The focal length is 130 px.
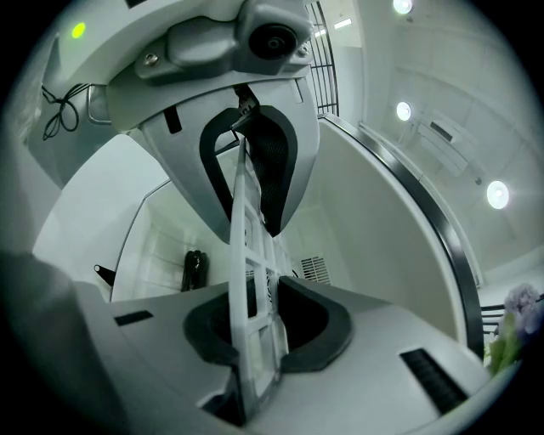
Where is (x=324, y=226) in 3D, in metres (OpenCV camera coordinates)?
(0.124, 0.029, 0.290)

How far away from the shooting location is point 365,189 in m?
0.114

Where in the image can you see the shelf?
[239, 297]

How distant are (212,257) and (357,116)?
589.4 cm

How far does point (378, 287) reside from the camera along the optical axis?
11.4 cm

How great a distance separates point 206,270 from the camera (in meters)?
0.321

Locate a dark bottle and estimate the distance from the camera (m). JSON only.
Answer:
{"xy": [194, 271], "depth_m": 0.279}

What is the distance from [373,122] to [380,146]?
569.8 cm

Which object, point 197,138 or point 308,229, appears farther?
point 308,229

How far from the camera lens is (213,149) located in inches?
2.83

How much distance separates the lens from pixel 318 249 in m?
0.269

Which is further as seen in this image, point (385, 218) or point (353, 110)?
point (353, 110)

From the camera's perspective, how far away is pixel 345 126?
13.6 cm

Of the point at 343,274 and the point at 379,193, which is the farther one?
the point at 343,274

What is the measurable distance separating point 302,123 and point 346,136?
0.083 metres

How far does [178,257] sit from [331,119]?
0.444m

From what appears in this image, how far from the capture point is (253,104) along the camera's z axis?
0.229 ft

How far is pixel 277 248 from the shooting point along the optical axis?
0.122 m

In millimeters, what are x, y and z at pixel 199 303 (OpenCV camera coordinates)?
(-28, 35, 40)
